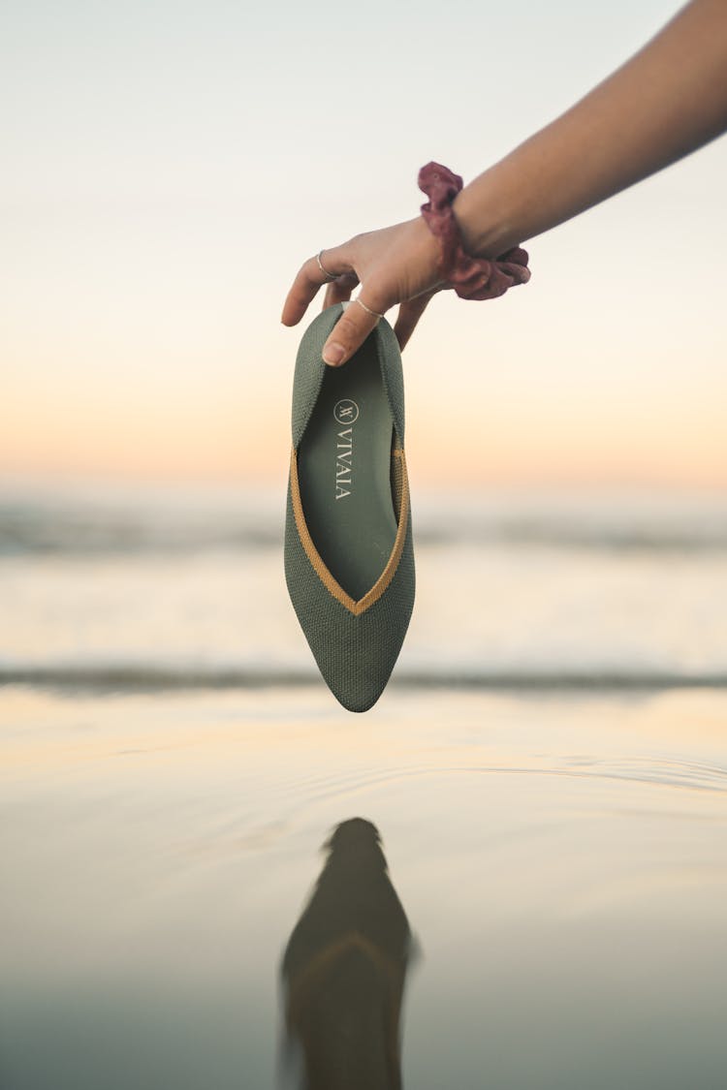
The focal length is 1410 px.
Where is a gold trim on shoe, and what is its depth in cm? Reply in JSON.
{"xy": [318, 560], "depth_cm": 86.5}
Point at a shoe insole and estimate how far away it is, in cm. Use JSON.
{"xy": [350, 472], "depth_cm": 91.8}
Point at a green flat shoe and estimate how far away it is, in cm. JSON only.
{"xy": [350, 513], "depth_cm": 91.2}
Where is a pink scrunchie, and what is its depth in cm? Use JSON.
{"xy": [453, 247], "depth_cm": 74.3}
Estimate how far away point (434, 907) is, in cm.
72.8
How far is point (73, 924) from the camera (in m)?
0.702
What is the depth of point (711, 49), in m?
0.615
